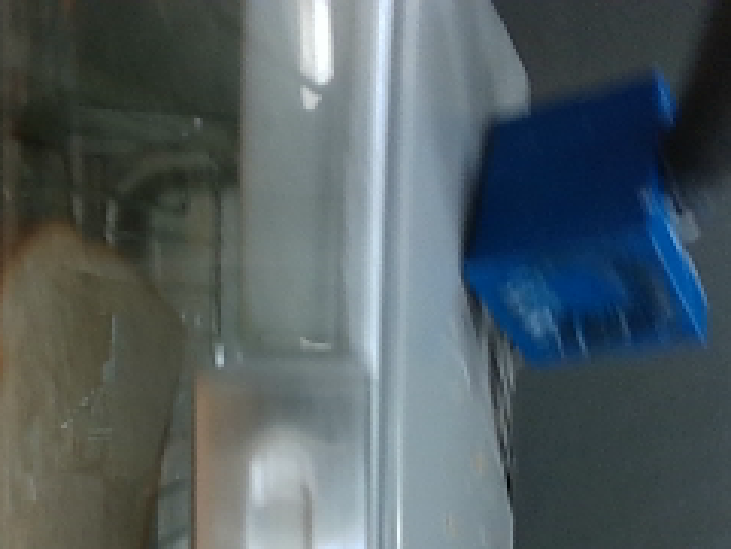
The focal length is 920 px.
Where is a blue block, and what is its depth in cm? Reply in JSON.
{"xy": [574, 219], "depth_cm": 19.4}
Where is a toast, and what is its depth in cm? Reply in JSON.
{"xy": [40, 441], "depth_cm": 22.9}
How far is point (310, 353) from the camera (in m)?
0.152
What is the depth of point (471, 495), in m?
0.230
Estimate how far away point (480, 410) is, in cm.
23.7
